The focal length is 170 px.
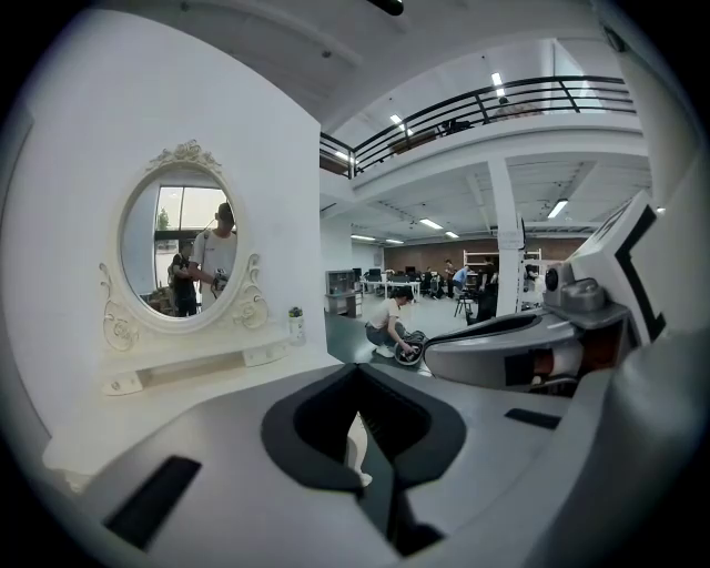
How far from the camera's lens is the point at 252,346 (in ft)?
1.672

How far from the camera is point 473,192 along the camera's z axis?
8.316ft

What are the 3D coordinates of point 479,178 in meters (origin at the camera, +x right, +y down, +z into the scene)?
(2.160, -1.819, 2.211)

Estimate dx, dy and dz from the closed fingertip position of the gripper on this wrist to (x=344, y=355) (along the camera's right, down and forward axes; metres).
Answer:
(-0.138, 0.891, 1.974)

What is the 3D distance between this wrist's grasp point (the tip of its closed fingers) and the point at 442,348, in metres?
0.054

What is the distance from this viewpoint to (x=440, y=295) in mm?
4881

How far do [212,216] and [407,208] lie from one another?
402.7cm

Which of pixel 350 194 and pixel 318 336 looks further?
pixel 350 194

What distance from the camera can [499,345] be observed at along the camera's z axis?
7.7 cm

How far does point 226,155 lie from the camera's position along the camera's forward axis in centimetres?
49.0

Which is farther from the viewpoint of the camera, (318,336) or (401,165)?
(401,165)

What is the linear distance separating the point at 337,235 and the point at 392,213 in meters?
1.488

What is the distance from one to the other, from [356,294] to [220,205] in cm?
390.2

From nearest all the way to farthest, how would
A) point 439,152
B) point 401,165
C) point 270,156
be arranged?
point 270,156, point 439,152, point 401,165

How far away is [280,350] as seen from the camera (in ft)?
1.921

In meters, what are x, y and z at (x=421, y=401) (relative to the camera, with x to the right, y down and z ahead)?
(0.029, 0.051, 0.062)

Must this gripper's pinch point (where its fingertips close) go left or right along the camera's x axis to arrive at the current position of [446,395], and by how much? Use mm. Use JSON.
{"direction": "right", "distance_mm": 34}

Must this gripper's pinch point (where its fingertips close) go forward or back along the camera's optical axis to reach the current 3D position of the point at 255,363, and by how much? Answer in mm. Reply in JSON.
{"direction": "forward", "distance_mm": 412}

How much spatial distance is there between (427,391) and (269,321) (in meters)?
0.729

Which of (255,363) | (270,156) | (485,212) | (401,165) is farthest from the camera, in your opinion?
(485,212)

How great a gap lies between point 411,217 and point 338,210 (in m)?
1.996

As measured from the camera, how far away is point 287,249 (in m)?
0.744

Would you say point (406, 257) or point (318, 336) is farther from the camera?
point (406, 257)

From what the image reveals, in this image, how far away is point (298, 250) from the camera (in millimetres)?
787

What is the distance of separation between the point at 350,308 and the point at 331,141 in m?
3.736

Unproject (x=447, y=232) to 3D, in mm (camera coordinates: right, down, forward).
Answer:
(2851, -1561, 4637)

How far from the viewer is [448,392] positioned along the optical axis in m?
0.065
